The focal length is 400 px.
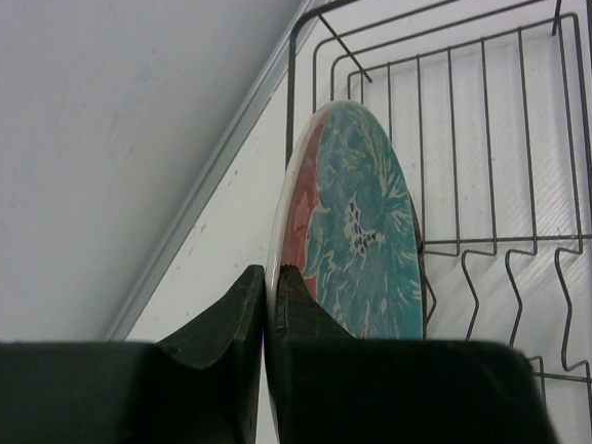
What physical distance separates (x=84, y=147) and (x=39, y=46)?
0.391ft

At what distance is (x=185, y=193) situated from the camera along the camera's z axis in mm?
602

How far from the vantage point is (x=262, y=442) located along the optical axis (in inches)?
17.92

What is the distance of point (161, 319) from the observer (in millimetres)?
569

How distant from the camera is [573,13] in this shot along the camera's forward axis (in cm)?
35.6

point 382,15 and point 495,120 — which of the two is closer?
point 495,120

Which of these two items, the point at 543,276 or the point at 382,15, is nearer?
the point at 543,276

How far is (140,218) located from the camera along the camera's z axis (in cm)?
58.4

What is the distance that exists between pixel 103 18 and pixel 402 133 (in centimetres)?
33.4

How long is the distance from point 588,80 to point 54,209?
1.897 feet

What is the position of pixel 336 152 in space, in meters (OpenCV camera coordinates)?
(0.019, -0.034, 0.198)

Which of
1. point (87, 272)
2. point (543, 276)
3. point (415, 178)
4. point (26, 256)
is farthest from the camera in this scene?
point (87, 272)

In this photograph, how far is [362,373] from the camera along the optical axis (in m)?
0.033

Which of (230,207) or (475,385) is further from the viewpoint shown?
(230,207)

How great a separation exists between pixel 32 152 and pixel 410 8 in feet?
1.460

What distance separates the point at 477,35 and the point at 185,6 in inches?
12.55

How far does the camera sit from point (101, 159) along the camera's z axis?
494mm

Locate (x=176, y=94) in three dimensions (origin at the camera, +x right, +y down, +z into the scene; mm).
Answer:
(-153, -163, 513)

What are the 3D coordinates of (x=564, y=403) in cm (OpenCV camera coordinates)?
(21.5, 14.5, 32.0)

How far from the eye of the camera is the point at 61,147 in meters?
0.453

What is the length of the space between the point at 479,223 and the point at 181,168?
1.324 feet

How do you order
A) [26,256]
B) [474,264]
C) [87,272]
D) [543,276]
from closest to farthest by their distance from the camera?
[543,276]
[474,264]
[26,256]
[87,272]

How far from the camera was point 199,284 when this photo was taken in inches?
21.28
